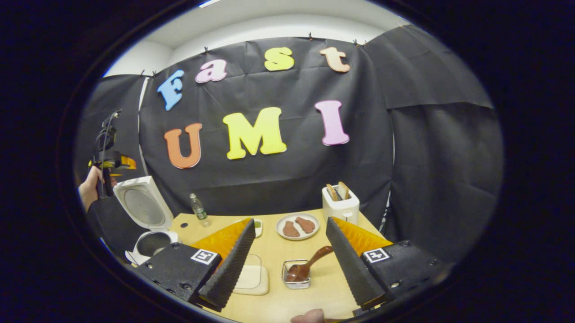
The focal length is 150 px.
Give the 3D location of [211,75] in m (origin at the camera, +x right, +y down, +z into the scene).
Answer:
(-0.536, -0.706, 0.702)

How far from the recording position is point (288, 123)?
0.805 metres

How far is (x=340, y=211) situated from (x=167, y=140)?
1.112 m

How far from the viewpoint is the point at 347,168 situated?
841 mm

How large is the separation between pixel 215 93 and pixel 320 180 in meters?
0.916

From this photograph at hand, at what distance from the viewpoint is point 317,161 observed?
2.674 feet

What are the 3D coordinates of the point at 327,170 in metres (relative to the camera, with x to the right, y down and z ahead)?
(0.228, 0.038, 0.835)

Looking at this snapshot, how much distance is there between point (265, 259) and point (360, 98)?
1133 millimetres

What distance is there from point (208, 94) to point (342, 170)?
1028 mm

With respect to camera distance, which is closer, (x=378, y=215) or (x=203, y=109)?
(x=203, y=109)

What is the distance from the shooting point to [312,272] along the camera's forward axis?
0.331 meters

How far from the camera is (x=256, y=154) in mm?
810

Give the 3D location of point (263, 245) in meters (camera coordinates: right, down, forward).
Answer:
(-0.103, 0.376, 0.501)

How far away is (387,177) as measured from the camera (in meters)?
0.863

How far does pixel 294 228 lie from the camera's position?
592mm

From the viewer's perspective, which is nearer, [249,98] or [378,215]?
[249,98]

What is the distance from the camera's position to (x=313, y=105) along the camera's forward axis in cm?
79.5

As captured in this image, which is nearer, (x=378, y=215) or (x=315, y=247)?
(x=315, y=247)

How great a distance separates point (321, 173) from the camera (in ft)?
2.737

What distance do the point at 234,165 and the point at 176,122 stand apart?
1.866ft

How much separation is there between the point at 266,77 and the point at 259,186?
0.776 m
